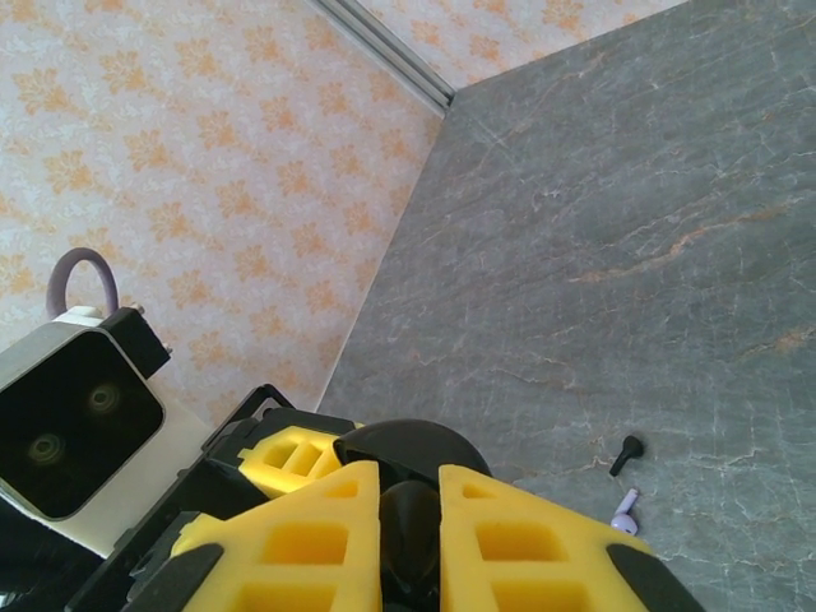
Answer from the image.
- A vertical line starts at the photo's centre and slides sideways. To cross the pale lilac earbud near <624, 511> before reaching a side edge, which way should it slide, left or right?
- right
- To slide the pale lilac earbud near <624, 511> toward the case lid near <416, 440>, which way do I push it, left or right, from the camera's view?
- left
- To focus on the pale lilac earbud near <624, 511> instead of the case lid near <416, 440>, should a photographer set the lens nearer or farther?
- farther
